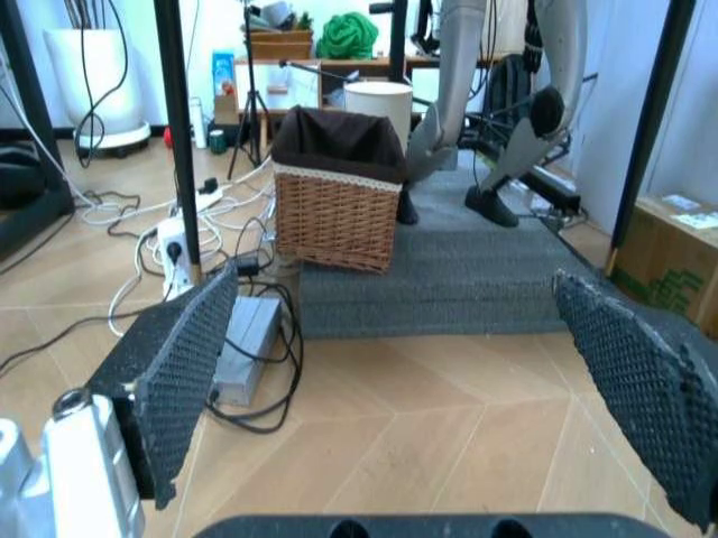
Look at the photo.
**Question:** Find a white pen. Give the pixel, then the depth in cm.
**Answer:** The camera can't see the white pen from here.

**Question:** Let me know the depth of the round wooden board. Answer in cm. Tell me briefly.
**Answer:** I can't spot any round wooden board.

**Question:** Where in the image can you see the wicker basket?
**Answer:** (x=337, y=191)

**Question:** Tell me the distance from the viewpoint to the spot at pixel (x=445, y=344). Answer in cm. Tell me briefly.
**Answer:** Looks like 92.0 centimeters.

